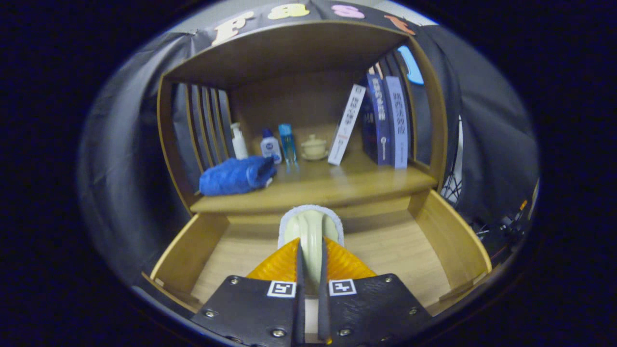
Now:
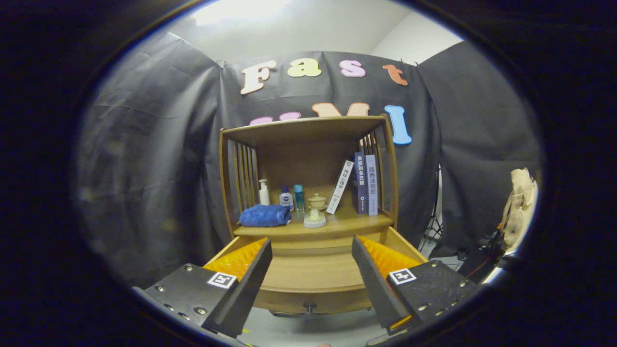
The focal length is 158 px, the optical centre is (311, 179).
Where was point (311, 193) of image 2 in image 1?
[305, 135]
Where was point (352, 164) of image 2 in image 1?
[363, 89]
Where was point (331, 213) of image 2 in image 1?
[336, 163]
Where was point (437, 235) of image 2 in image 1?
[453, 197]
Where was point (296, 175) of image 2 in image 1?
[282, 114]
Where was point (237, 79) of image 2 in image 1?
[209, 36]
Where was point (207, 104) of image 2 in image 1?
[173, 65]
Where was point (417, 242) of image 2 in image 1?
hidden
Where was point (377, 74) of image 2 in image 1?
[379, 20]
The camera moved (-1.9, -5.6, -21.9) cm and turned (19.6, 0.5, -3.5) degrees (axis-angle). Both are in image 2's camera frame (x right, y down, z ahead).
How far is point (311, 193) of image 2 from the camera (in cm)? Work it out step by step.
In image 1: (305, 135)
Lens distortion: too large to triangulate
Estimated depth ~ 79.0 cm
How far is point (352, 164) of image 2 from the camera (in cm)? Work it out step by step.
In image 1: (363, 89)
Lens distortion: too large to triangulate
Estimated depth ~ 61.0 cm
